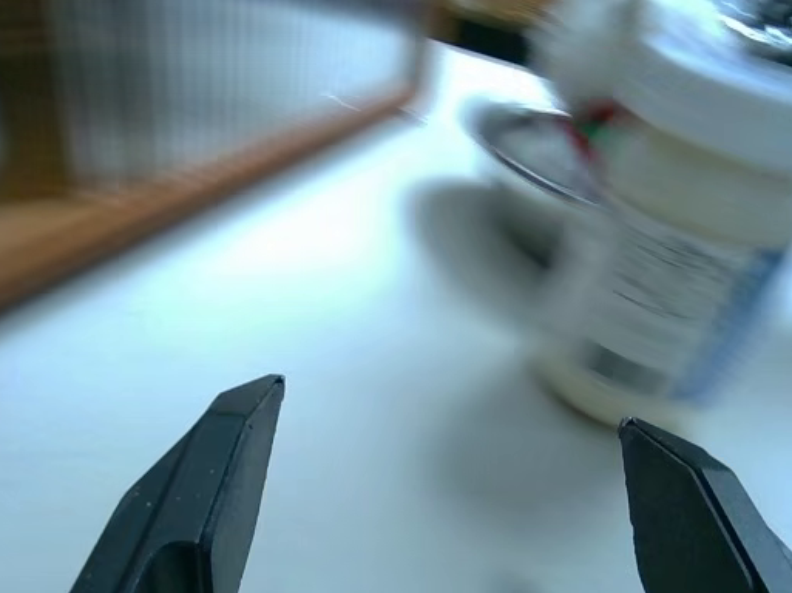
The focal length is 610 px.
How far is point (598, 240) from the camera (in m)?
0.17
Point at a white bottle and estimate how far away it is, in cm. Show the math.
Location: (660, 278)
Edge pixels: (557, 392), (781, 66)
Apparent size = √((781 − 557)² + (392 − 66)²) = 396 px
Physical size ≈ 10.5 cm
Depth = focal length × physical size ÷ apparent size = 610 × 10.5 ÷ 396 = 16.2 cm
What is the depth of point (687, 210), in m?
0.15
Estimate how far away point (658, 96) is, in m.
0.15
